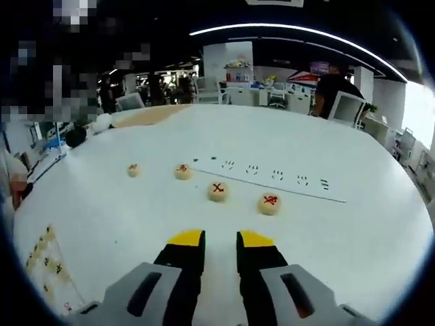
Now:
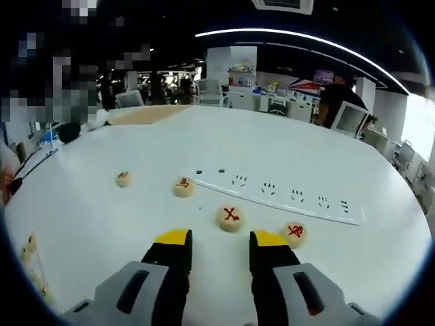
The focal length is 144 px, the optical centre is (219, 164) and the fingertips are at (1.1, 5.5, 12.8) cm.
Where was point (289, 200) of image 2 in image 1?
[271, 179]
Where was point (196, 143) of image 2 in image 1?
[195, 138]
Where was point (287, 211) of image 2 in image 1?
[270, 187]
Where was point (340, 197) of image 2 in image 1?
[321, 177]
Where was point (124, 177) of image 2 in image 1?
[133, 168]
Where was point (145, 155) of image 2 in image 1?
[150, 150]
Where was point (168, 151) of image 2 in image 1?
[170, 146]
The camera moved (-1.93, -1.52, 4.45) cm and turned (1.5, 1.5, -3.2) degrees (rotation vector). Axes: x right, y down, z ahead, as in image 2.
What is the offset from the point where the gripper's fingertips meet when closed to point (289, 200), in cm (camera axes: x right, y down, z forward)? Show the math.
Same point in image 1: (271, 179)
Lens distortion: too large to triangulate
Depth ≈ 17.1 cm
Right of the camera ≈ 9.2 cm
Down from the camera ≈ 4.8 cm
Offset = (right, down, depth) - fingertips = (9.2, 4.8, 17.1) - (1.1, 5.5, 12.8) = (8.1, -0.7, 4.3) cm
Between the fingers? no
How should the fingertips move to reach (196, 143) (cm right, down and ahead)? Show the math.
Same point in image 1: (195, 138)
Lens distortion: small
Without the rotation = (195, 138) rotated by (-1.5, -1.5, 3.2) degrees = (193, 140)
Shift in x = 193 - 196 = -3 px, too small to triangulate
Depth ≈ 31.9 cm
Right of the camera ≈ -5.2 cm
Down from the camera ≈ -4.8 cm
Offset = (right, down, depth) - fingertips = (-5.2, -4.8, 31.9) - (1.1, 5.5, 12.8) = (-6.3, -10.3, 19.1) cm
Between the fingers? no
